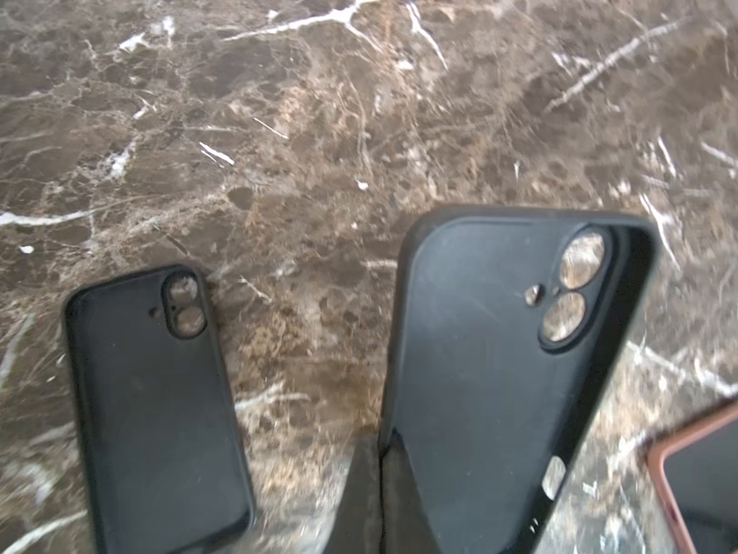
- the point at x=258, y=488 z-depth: 17.9 cm.
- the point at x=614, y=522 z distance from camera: 20.8 cm.
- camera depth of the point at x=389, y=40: 27.0 cm.
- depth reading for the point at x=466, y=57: 28.1 cm.
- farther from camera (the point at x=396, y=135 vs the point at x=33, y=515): The point at x=396, y=135.
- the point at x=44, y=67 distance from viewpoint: 21.4 cm.
